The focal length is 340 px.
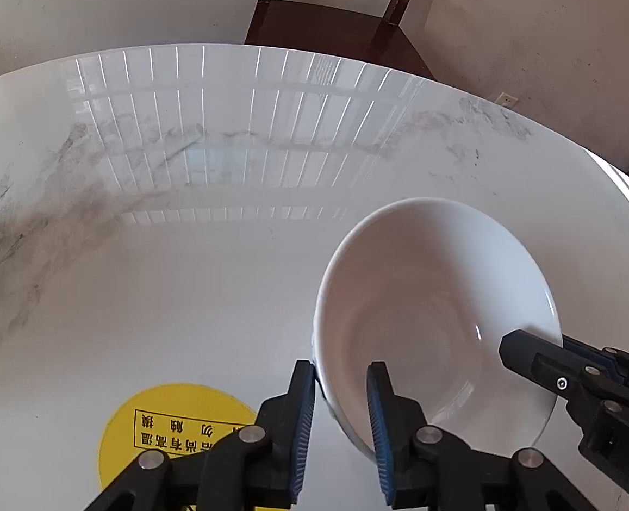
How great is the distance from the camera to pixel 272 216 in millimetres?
192

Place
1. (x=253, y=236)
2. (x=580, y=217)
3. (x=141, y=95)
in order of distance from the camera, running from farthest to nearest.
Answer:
(x=580, y=217) > (x=141, y=95) > (x=253, y=236)

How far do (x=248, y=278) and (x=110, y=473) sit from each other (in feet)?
0.422

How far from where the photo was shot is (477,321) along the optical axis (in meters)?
0.153

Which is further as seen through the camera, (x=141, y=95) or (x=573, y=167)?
(x=573, y=167)

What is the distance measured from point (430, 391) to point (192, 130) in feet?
0.710

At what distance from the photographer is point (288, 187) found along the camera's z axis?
0.202 meters

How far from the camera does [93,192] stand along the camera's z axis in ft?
0.567

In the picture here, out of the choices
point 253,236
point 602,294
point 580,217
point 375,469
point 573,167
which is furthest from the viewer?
point 573,167

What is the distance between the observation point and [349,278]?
0.134 meters

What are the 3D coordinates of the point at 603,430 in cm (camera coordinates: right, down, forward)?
(7.9, 4.7, 5.6)

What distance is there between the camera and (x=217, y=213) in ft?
0.606

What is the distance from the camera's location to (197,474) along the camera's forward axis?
6.3 centimetres

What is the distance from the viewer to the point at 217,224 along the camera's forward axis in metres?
0.182

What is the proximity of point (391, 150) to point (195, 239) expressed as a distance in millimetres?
153

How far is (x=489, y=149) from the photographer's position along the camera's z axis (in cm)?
27.3

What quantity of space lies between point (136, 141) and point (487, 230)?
0.714 feet

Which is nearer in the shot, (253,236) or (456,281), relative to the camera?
(456,281)

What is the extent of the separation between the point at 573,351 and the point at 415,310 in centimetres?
8.3

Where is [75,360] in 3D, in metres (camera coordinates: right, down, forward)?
(-0.125, 0.050, 0.134)

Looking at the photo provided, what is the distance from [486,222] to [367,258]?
0.058 meters

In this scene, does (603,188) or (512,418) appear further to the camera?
(603,188)

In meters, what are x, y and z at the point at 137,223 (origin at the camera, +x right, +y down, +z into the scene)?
(-0.101, -0.020, 0.172)
